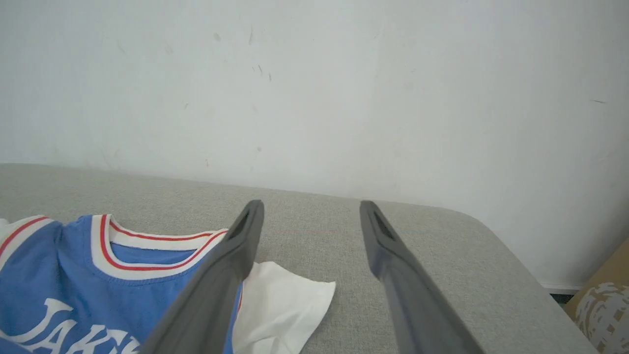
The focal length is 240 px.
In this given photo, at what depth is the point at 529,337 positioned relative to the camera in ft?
0.795

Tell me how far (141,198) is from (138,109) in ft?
0.823

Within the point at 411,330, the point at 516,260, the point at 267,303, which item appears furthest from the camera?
the point at 516,260

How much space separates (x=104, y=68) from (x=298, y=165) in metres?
0.455

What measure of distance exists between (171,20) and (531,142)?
29.99 inches

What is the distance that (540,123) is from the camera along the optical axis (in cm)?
47.9

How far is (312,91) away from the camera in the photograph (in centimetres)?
48.5

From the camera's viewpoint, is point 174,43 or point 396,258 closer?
point 396,258

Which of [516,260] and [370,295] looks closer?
[370,295]

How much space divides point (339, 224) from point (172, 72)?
447 mm

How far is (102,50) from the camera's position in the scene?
18.73 inches

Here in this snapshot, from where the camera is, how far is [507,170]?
1.744 ft

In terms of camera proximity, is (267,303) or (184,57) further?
(184,57)

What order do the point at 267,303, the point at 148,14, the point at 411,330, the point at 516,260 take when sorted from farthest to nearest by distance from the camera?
the point at 148,14 → the point at 516,260 → the point at 267,303 → the point at 411,330

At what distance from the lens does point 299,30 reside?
43.7 centimetres

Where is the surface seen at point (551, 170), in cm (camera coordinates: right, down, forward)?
(53.4, -1.2, 52.2)

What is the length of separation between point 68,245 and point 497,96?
710 millimetres

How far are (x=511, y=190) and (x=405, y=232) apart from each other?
0.362m

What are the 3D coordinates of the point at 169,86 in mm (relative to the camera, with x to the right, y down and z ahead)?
(-297, -185, 501)

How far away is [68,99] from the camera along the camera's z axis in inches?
20.80

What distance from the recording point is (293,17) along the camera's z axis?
16.86 inches

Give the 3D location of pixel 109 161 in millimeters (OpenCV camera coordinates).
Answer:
(-507, -36, 596)

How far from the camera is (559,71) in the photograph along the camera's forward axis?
43.2 centimetres
